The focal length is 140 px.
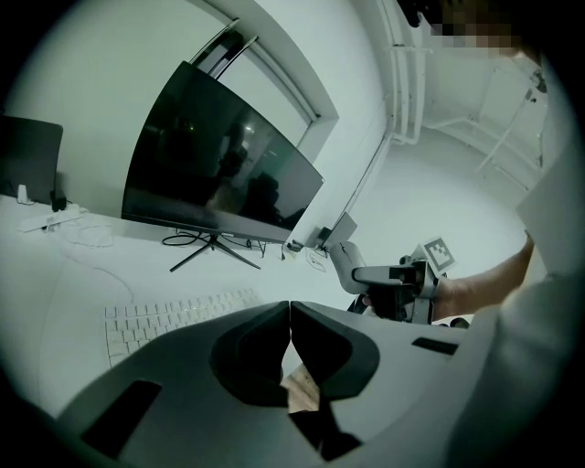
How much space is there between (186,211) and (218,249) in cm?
23.6

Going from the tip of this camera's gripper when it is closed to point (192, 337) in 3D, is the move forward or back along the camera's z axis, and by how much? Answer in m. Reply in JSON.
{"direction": "back", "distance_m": 0.063}

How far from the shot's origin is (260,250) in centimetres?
70.3

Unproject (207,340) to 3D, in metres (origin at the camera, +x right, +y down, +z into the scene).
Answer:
(-0.037, 0.048, 0.047)

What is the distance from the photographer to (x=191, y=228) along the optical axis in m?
0.344

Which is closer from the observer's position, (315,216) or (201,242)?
(201,242)

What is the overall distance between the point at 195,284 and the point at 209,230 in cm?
16.2

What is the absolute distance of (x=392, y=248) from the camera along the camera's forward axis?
165.8 centimetres

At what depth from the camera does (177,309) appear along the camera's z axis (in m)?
0.204

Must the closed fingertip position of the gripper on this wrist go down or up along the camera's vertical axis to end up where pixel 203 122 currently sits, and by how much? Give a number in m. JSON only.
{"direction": "up", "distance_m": 0.292}

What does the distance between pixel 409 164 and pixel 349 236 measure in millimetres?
1489

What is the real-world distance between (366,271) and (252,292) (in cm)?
29.5

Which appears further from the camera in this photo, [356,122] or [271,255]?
[356,122]

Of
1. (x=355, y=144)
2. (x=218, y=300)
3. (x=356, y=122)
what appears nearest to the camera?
(x=218, y=300)

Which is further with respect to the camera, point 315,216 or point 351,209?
point 351,209

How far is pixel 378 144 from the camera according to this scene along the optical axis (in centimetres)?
157.1

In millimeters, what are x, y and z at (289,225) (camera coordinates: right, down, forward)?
(-4, -39, 617)

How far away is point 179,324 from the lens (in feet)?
0.608

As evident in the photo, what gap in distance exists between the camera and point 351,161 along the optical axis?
1.233m

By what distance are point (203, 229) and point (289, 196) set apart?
12.48 inches

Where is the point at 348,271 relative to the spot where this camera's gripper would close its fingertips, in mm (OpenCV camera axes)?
(96, 14, 120)

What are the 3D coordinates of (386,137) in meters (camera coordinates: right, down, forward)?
(1.391, -1.401, 1.522)

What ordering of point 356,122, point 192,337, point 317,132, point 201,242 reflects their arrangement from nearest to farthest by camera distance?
point 192,337 < point 201,242 < point 317,132 < point 356,122

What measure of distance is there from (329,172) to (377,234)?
1279 mm

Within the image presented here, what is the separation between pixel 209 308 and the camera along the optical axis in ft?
0.824

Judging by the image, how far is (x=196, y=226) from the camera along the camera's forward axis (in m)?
0.348

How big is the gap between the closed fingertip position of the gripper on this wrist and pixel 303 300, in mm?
461
